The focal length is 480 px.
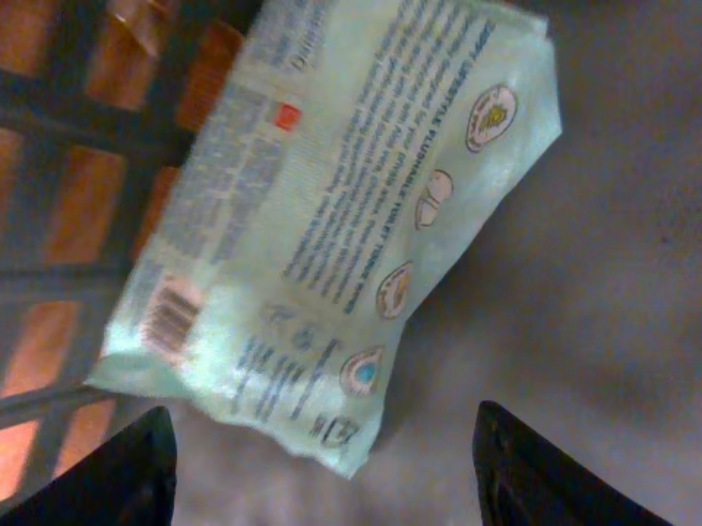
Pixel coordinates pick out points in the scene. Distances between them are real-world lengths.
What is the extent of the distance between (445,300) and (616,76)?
62 mm

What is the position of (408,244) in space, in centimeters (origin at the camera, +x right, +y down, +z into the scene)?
(1.1, -0.4, 9.5)

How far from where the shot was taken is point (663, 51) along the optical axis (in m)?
0.100

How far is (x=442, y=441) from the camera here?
0.124m

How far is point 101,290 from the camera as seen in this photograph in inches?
4.44

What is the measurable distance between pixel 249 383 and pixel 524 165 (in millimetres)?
75

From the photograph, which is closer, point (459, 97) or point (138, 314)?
point (459, 97)

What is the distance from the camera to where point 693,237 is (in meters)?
0.102

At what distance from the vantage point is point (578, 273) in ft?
0.360

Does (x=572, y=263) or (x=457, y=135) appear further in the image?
(x=572, y=263)

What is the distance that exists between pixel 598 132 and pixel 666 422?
65 millimetres

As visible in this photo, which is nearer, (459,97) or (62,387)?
(459,97)

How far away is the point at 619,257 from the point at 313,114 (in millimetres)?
73

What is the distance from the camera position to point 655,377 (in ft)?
0.348

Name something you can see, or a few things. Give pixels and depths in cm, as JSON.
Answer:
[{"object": "pale green packet", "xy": [341, 219], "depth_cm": 9.7}]

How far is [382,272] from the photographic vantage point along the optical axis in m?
0.096

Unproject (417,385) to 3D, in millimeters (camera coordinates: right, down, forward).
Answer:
(17, 32, 125)

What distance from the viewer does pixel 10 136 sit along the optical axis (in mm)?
80
